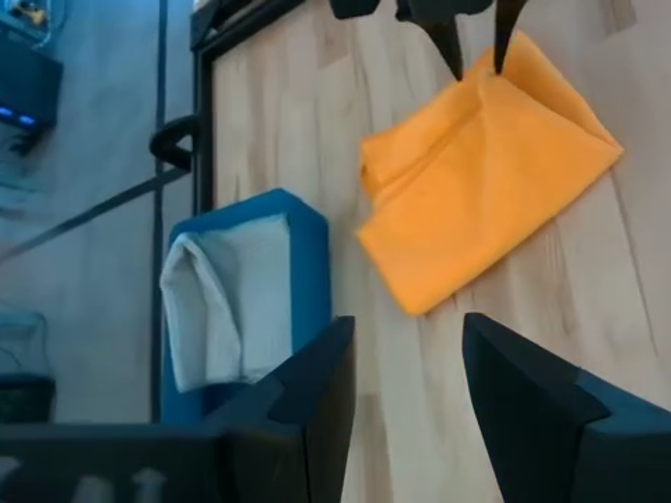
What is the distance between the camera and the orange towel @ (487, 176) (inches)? 14.3
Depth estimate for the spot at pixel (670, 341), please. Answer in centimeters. 28.6
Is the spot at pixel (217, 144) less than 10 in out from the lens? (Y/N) N
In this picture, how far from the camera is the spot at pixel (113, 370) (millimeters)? 2187
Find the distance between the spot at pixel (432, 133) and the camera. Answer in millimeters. 415
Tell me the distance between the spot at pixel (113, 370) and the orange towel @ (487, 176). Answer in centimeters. 225.3
